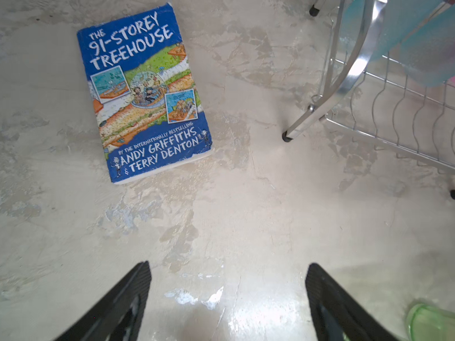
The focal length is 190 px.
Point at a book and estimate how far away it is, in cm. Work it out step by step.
Position in the image: (153, 129)
Edge pixels: (119, 19), (164, 169)
Apparent size = √((164 - 119)² + (169 - 19)²) = 157 px
Actual size ≈ 19.9 cm
Distance = focal length · actual size / apparent size = 190 · 19.9 / 157 = 24.1 cm
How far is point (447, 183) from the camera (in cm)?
32.5
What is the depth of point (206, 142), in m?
0.235
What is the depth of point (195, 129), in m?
0.240
